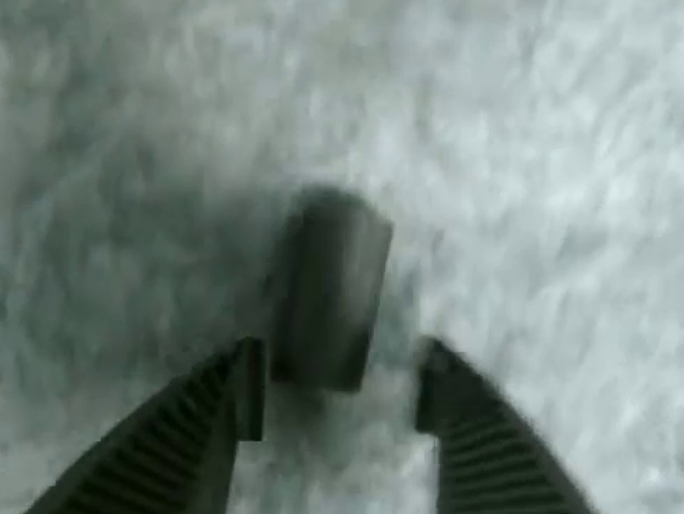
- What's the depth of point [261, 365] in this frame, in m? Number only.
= 0.124
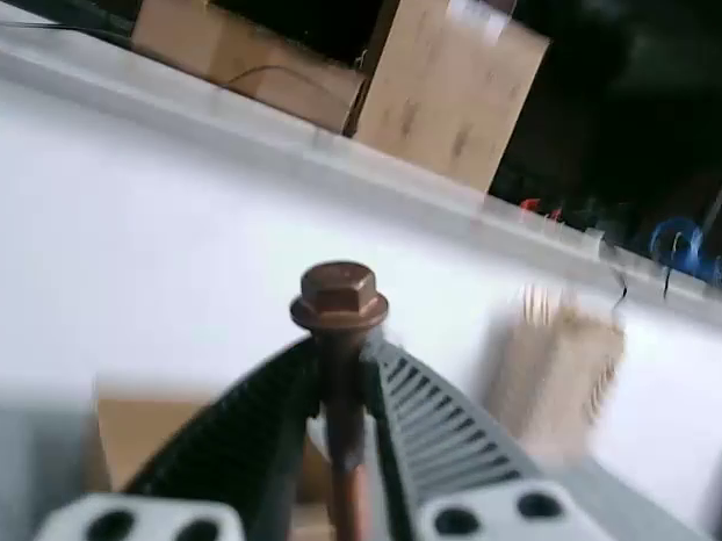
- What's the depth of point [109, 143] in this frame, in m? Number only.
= 0.409
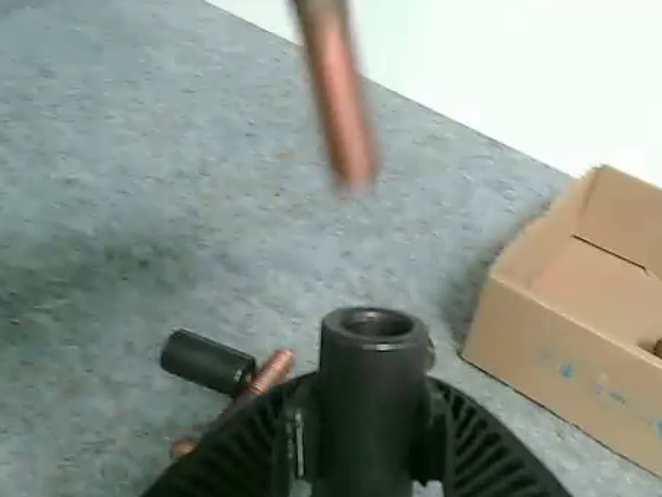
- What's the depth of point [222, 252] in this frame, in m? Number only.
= 0.343
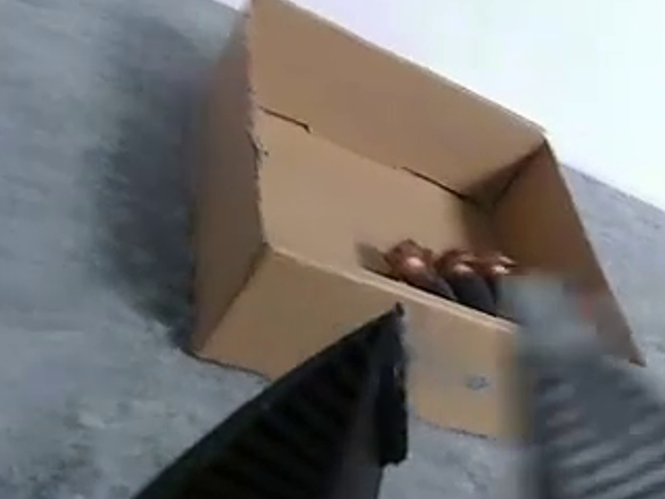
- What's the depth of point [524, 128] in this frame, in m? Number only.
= 0.423
